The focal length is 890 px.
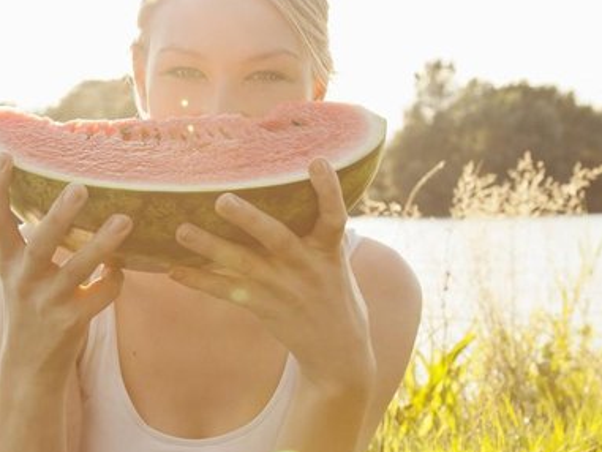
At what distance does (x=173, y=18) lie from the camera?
2.14 m

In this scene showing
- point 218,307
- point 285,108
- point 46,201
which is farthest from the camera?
point 218,307

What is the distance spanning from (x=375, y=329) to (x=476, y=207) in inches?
121

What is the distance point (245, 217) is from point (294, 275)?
19cm

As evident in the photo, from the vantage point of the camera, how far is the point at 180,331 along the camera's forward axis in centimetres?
223

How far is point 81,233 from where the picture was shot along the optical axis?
5.33ft

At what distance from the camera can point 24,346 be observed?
167 centimetres

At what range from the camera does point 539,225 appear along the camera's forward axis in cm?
590

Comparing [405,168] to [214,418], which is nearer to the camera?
[214,418]

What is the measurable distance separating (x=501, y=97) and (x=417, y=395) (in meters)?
24.0

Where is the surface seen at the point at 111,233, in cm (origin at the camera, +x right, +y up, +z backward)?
(-32, -1, -149)

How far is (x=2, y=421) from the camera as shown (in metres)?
1.74

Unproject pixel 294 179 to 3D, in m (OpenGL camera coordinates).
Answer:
(-0.01, 0.08, -1.57)

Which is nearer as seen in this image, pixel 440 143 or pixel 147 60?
pixel 147 60

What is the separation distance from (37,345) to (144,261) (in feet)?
0.89

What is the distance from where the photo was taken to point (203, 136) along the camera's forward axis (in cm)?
175

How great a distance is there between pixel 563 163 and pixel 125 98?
27.2 m

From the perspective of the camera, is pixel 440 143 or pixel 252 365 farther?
pixel 440 143

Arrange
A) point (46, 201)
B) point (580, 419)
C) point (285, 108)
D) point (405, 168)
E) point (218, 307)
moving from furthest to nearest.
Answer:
point (405, 168) → point (580, 419) → point (218, 307) → point (285, 108) → point (46, 201)

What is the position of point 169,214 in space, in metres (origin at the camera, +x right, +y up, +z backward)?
(-0.23, 0.02, -1.55)

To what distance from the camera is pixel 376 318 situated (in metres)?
2.19

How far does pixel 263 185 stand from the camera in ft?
5.13

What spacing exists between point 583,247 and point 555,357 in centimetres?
110
